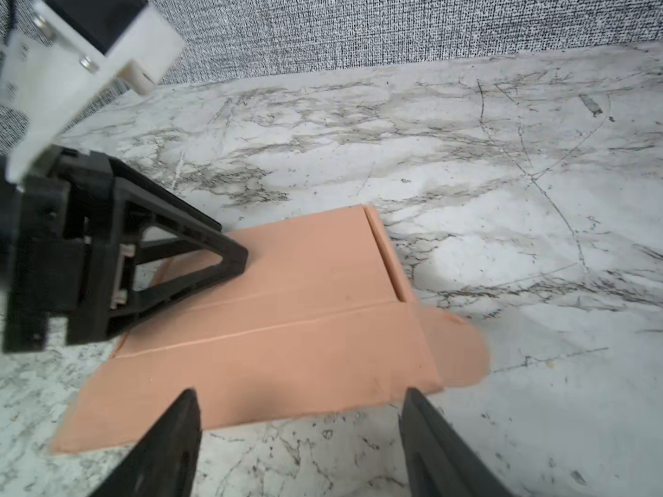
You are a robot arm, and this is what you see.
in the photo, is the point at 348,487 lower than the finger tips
Yes.
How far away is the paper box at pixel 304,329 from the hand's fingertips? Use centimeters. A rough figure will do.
5 centimeters.
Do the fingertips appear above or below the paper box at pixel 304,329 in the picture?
Below.
